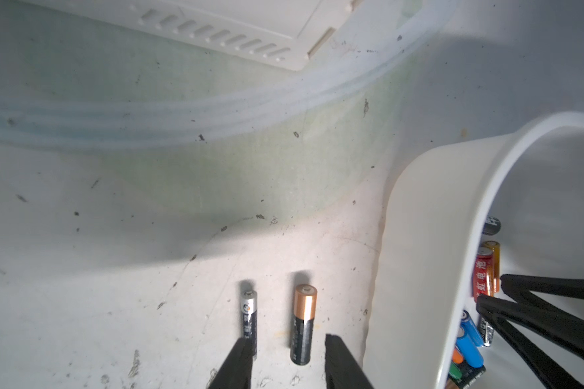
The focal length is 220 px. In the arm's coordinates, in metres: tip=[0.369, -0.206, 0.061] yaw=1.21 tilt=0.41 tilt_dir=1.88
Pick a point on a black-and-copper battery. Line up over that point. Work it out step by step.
Black-and-copper battery: pixel (305, 296)
Going straight down, the gripper lands at: (264, 282)
Error right in the image ≈ 0.023 m
Error up in the image ≈ -0.007 m
Image right, in the arm's axes = (cos(yaw), sin(yaw)) = (cos(1.21), sin(1.21)) = (0.353, 0.936)
Image up, in the arm's axes = (-sin(yaw), cos(yaw)) = (-0.936, 0.353)
Move = error right * image right + error up * image up = 0.023 * (0.353, 0.936) + (-0.007) * (-0.936, 0.353) = (0.015, 0.019) m
Goal = tip + move = (0.369, -0.206) + (0.015, 0.019) = (0.384, -0.187) m
Length of the move = sqrt(0.015^2 + 0.019^2) = 0.024 m
Already lined up (within 0.02 m)? 0.024 >= 0.02, so no
